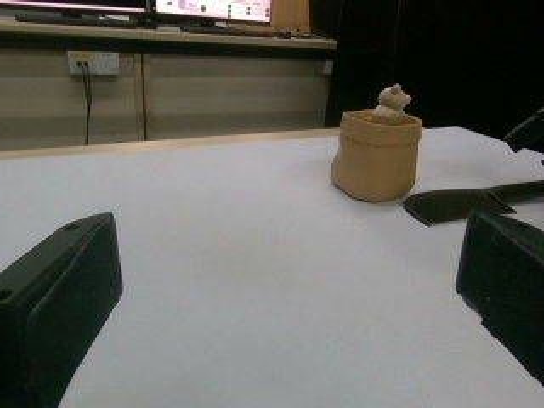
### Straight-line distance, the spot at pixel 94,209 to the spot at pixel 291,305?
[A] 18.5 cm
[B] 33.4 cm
A

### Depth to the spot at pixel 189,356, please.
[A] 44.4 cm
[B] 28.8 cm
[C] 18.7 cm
C

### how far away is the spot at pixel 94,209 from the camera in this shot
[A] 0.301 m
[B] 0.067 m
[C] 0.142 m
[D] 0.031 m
A

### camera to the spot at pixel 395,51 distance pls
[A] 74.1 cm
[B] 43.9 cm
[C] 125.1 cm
C

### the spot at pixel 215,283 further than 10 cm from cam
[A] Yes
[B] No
A

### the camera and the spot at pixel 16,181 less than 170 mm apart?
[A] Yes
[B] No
B

